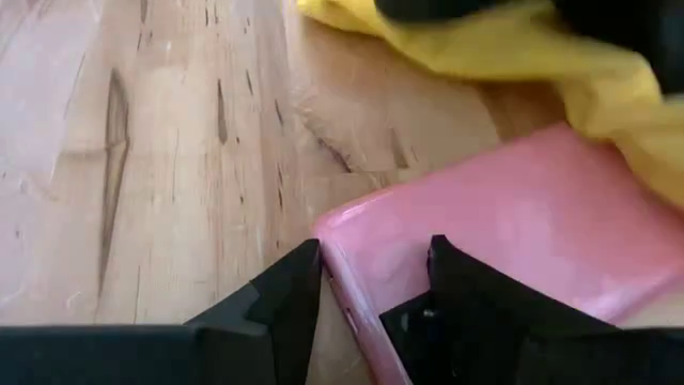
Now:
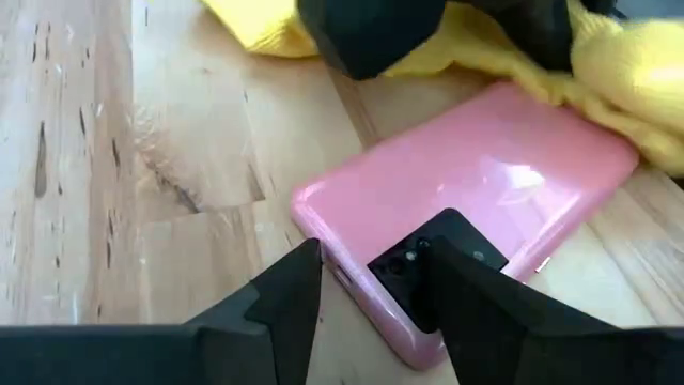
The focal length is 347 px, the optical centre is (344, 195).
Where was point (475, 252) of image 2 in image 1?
moved
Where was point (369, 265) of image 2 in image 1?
moved
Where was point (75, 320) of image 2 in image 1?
[259, 248]
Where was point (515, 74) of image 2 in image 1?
moved
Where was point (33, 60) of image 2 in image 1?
[206, 24]
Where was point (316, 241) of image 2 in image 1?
on the gripper
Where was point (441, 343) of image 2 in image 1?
moved
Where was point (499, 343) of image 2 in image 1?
on the gripper
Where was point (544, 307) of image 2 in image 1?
on the gripper
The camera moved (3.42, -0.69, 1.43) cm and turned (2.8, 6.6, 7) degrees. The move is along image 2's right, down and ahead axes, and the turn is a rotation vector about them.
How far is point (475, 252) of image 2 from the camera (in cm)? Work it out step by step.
In image 1: it moved, so can't triangulate
Estimated depth: about 10.7 cm
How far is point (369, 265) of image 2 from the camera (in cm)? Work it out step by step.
In image 1: it moved, so can't triangulate
Estimated depth: about 10.0 cm
